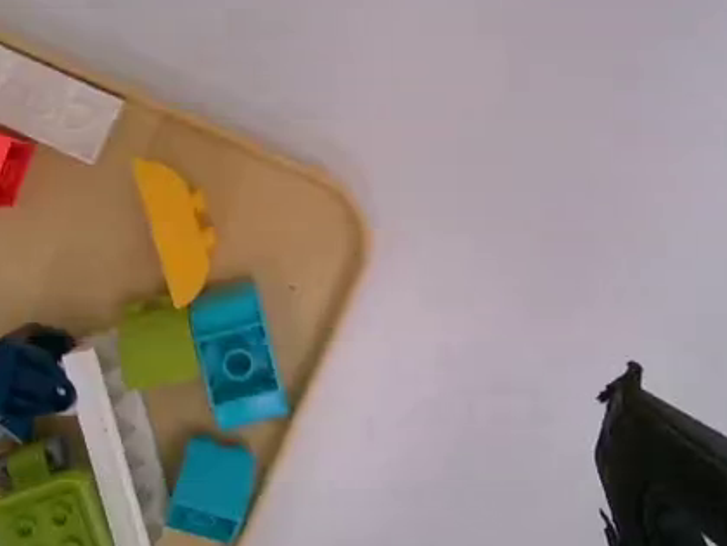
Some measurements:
For alignment with the yellow curved block seen at (175, 229), what lateral step should the arm take, in cm? Tell me briefly. If something is missing from the image, reply 'skip'.

That's 4 centimetres left.

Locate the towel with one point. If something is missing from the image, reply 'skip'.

skip

